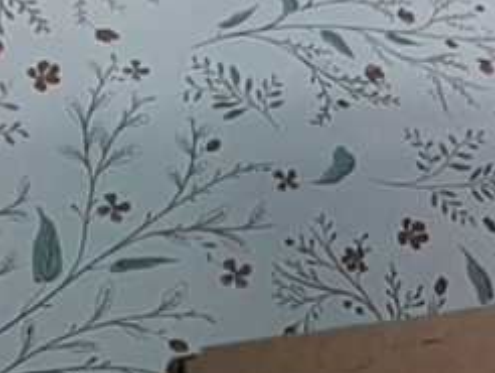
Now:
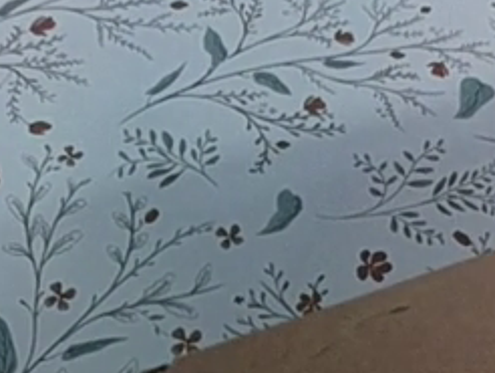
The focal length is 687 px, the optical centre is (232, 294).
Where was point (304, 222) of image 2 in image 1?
[356, 181]
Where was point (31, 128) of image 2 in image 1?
[97, 34]
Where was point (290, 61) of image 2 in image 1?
[356, 26]
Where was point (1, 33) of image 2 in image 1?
out of view
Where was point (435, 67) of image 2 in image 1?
[483, 63]
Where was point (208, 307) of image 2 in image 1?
[260, 244]
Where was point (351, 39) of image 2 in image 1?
[412, 19]
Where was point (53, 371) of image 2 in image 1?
[99, 282]
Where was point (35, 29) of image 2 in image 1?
out of view
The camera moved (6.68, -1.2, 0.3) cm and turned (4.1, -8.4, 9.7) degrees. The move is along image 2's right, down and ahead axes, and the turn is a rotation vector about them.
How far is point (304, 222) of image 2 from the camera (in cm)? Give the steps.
Match in image 1: (356, 181)
Lens distortion: small
Corrected for the turn = (356, 181) rotated by (-4.1, 8.4, -9.7) degrees = (444, 199)
Disparity in x = 444 - 304 = 140 px
Pixels from centre = 444 - 232 = 212 px
Depth = (focal length × move right - pixels from centre × move ahead) / disparity = (687 × 6.68 - 212 × 0.3) / 140 = (4589.16 - 63.6) / 140 = 4525.56 / 140 = 32.3 cm
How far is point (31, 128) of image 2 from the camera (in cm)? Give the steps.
Match in image 1: (97, 34)
Lens distortion: too large to triangulate
Depth by eye ≈ 34.3 cm
